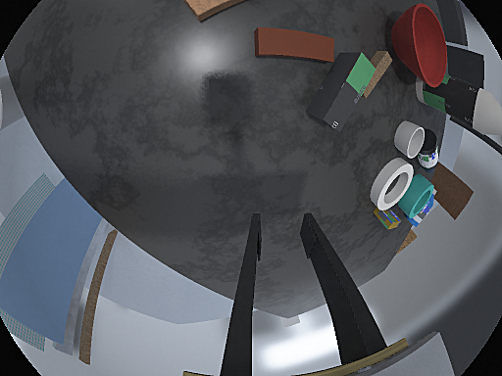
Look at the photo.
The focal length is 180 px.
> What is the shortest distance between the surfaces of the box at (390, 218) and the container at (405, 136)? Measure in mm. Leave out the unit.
136
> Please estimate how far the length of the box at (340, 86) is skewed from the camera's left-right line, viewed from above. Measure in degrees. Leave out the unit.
63
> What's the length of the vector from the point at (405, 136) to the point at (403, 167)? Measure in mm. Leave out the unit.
66
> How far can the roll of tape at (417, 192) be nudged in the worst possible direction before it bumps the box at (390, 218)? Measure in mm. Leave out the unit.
50
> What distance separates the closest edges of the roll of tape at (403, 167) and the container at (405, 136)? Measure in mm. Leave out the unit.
18
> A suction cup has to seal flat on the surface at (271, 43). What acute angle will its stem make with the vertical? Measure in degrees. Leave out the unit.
0
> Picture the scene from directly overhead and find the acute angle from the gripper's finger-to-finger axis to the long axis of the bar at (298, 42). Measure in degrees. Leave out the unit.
3
